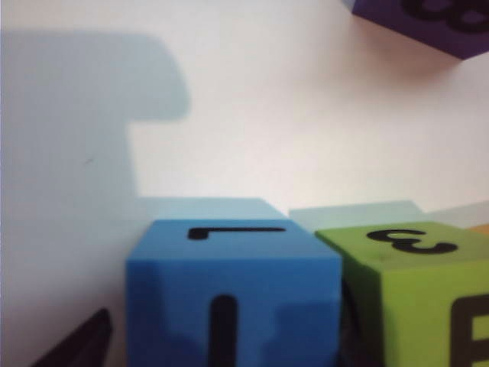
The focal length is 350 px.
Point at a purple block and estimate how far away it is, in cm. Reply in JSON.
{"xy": [452, 26], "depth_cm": 11.6}
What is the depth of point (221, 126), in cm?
12.9
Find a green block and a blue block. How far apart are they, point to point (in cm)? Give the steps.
Green block: pixel (416, 277), depth ~ 8.7 cm
Blue block: pixel (241, 293), depth ~ 8.1 cm
Difference in the image plane ~ 4.3 cm
Depth difference = 8.7 - 8.1 = 0.6 cm
Total distance = sqrt(difference in the image plane**2 + depth difference**2) = sqrt(4.3**2 + 0.6**2) = 4.3 cm
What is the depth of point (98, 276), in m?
0.128
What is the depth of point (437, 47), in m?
0.133
